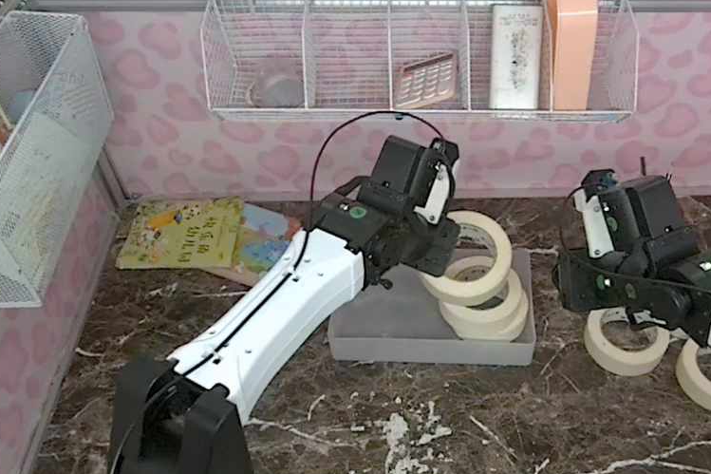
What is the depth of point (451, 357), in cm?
101.6
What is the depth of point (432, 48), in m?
1.022
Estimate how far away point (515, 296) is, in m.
1.009
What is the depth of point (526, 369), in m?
1.015
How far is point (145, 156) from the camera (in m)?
1.208
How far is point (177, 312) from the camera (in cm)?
109.4
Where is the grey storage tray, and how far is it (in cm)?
(397, 319), 106.5 cm
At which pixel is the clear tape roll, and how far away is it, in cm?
(278, 82), 95.1 cm
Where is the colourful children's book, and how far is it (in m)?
(237, 238), 1.162 m
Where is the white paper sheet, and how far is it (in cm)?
(36, 159), 87.8 cm
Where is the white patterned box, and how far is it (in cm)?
(514, 31), 93.9 cm
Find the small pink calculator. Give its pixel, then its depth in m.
(420, 82), 0.963 m
